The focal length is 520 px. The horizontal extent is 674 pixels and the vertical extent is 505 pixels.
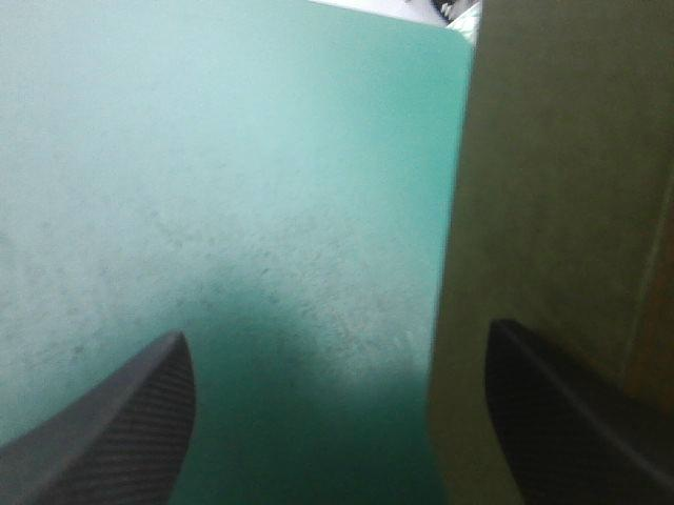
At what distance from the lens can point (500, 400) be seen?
0.362 ft

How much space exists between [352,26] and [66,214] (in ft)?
1.55

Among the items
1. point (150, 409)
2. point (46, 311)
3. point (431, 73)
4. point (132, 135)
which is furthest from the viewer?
point (431, 73)

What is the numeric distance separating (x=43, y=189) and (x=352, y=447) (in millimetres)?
292

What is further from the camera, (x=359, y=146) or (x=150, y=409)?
(x=359, y=146)

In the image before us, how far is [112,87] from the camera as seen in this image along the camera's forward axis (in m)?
0.42

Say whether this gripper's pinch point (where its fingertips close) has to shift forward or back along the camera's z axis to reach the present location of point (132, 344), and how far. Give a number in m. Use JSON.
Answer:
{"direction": "forward", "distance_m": 0.225}

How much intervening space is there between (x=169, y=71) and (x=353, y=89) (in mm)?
239

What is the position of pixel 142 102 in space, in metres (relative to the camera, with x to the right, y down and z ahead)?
(-0.156, -0.102, 0.429)

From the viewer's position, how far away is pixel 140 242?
1.237 feet

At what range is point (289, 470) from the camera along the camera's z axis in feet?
1.21

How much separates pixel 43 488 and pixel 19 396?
279 mm

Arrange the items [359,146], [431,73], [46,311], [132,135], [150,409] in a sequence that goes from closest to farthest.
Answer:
[150,409] → [46,311] → [132,135] → [359,146] → [431,73]

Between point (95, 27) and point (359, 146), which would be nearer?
point (95, 27)

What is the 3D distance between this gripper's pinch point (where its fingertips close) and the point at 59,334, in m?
0.26

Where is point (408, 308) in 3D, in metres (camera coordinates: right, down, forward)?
(0.075, 0.082, 0.518)

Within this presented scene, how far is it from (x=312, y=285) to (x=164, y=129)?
18.1 centimetres

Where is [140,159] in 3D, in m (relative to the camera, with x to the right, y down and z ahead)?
(-0.149, -0.052, 0.406)

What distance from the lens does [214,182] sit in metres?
0.44

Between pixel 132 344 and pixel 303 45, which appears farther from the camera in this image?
pixel 303 45

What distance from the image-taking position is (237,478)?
34.4 centimetres

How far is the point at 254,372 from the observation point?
385 millimetres

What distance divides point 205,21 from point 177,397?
483 millimetres

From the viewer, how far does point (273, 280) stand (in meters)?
0.44

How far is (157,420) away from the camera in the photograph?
9.8 centimetres

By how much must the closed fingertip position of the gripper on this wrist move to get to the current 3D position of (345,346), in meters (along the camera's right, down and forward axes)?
(0.010, 0.073, 0.333)

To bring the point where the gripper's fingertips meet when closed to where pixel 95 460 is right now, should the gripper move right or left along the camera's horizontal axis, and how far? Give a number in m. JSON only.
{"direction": "left", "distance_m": 0.035}
